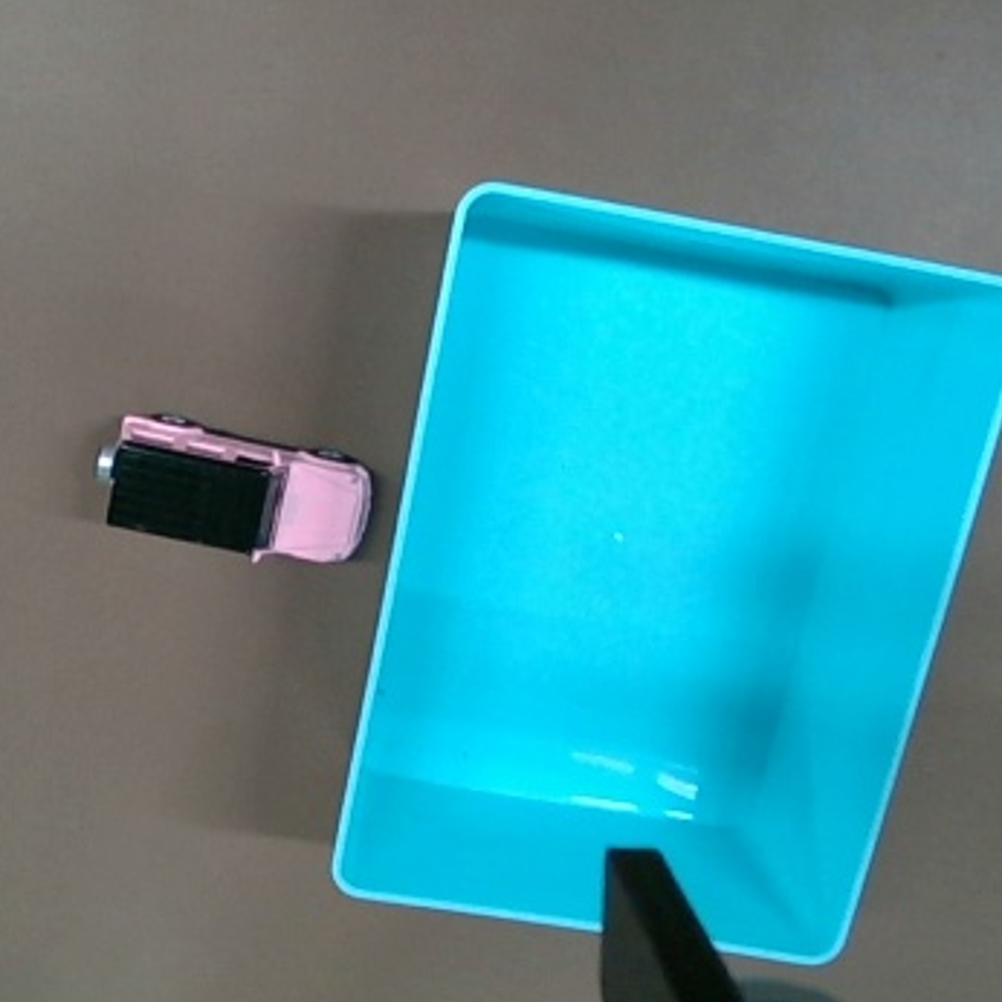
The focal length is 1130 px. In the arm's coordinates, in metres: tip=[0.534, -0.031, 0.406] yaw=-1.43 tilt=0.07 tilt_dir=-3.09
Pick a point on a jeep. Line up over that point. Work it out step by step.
Jeep: pixel (236, 496)
Going straight down, the gripper lands at: (331, 440)
Error right in the picture ≈ -0.043 m
Error up in the picture ≈ -0.020 m
Picture right, in the arm's axes = (cos(yaw), sin(yaw)) = (cos(-1.43), sin(-1.43)) = (0.140, -0.990)
Picture up, in the arm's axes = (-sin(yaw), cos(yaw)) = (0.990, 0.140)
Move = error right · picture right + error up · picture up = -0.043 · (0.140, -0.990) + (-0.020) · (0.990, 0.140) = (-0.026, 0.040) m
Goal = tip + move = (0.534, -0.031) + (-0.026, 0.040) = (0.508, 0.009) m
Length of the move = √((-0.026)² + 0.040²) = 0.048 m
Lined up before moving (within 0.02 m)? 0.048 ≥ 0.02, so no
